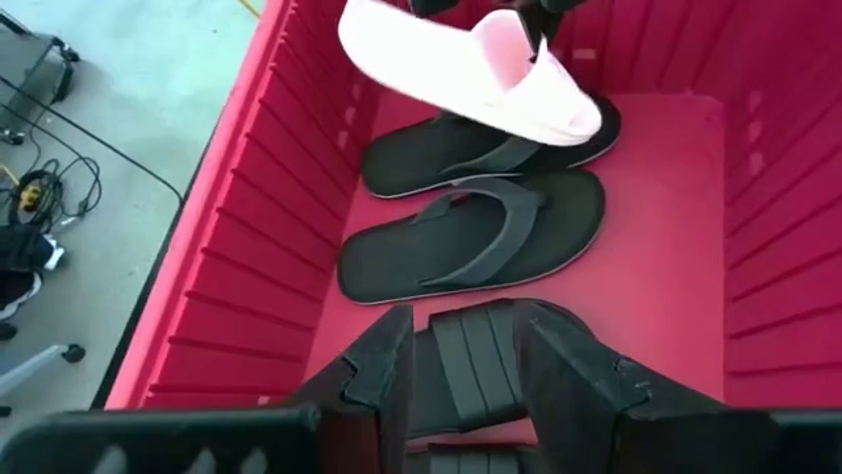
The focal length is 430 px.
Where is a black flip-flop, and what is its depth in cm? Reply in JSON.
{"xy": [475, 244], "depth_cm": 41.6}
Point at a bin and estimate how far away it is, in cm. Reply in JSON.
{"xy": [700, 287], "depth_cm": 38.7}
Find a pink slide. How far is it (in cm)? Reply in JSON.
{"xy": [463, 70], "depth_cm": 32.3}
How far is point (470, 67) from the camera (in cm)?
32.5
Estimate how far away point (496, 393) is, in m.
0.349
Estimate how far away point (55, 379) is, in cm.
174.6
